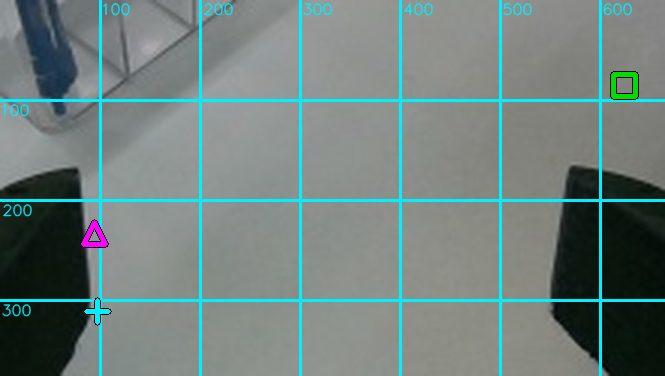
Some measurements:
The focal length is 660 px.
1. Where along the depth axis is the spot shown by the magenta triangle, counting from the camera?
23.8 cm.
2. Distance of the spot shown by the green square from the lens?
32.2 cm.
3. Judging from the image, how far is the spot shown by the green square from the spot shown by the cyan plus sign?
25.8 cm.
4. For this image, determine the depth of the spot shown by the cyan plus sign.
22.3 cm.
